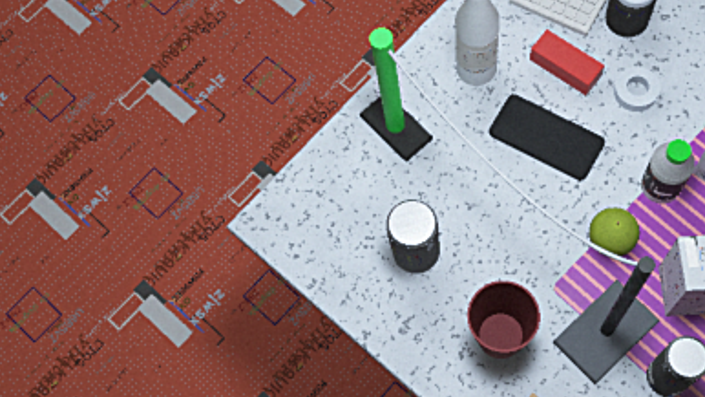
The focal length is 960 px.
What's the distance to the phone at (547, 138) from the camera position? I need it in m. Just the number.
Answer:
1.36
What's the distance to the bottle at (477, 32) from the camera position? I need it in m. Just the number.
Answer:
1.27
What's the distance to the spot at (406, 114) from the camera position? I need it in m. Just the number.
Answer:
1.39
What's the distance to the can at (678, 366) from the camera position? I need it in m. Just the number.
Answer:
1.10
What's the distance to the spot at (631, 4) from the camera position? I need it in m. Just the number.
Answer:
1.33
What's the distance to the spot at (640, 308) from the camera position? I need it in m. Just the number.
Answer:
1.25
